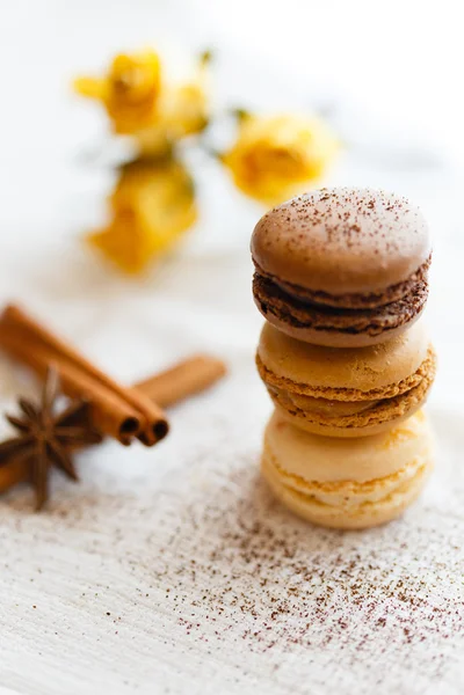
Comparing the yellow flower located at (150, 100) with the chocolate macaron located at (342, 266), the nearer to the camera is the chocolate macaron.
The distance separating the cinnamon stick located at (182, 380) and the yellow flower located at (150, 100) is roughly 99 millimeters.
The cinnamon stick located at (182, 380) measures 10 millimeters across.
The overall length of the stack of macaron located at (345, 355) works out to 87 millimeters.
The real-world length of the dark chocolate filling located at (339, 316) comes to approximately 40 millimeters.
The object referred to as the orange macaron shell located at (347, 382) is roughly 45 millimeters long.
